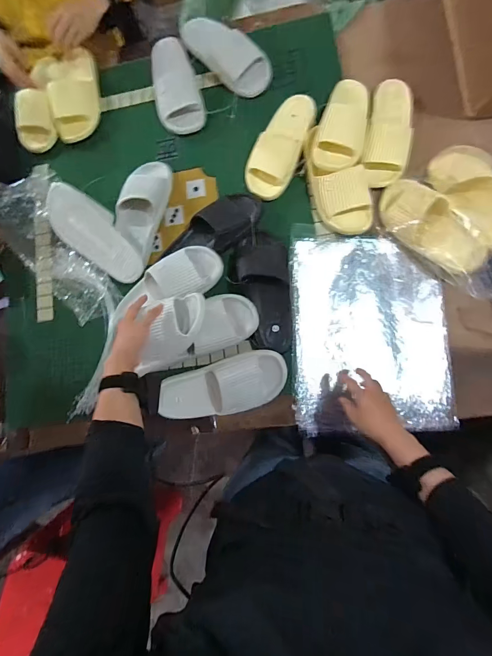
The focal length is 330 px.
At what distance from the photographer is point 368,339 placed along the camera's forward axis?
668mm

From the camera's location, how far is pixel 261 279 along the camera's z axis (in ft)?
2.183

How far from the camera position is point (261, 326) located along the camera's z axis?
0.675 meters

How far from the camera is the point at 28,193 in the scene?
764mm

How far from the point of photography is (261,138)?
0.702 metres

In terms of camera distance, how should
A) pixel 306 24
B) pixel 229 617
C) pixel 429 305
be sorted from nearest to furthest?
1. pixel 229 617
2. pixel 429 305
3. pixel 306 24

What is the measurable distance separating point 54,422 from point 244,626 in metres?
0.694

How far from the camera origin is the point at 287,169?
0.697 m

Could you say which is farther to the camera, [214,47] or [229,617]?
[214,47]

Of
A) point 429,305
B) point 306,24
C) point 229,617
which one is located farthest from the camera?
point 306,24

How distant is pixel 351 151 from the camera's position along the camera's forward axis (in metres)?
0.671

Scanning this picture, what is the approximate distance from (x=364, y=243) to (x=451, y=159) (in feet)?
0.717

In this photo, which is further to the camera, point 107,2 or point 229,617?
point 107,2

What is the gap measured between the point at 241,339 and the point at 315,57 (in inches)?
25.49

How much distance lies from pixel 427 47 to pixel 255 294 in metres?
0.783

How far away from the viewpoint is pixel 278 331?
0.672m

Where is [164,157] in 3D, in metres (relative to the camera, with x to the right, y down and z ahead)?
(-0.189, -0.396, 0.766)

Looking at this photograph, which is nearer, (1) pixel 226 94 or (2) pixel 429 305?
(2) pixel 429 305

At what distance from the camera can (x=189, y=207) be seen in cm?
75.6

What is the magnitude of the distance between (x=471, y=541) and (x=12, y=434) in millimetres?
814

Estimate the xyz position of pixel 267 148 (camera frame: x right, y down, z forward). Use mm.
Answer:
(45, -380, 699)

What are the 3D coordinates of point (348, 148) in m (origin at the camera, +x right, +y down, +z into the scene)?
(0.209, -0.366, 0.671)

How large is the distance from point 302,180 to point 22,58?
0.719 m
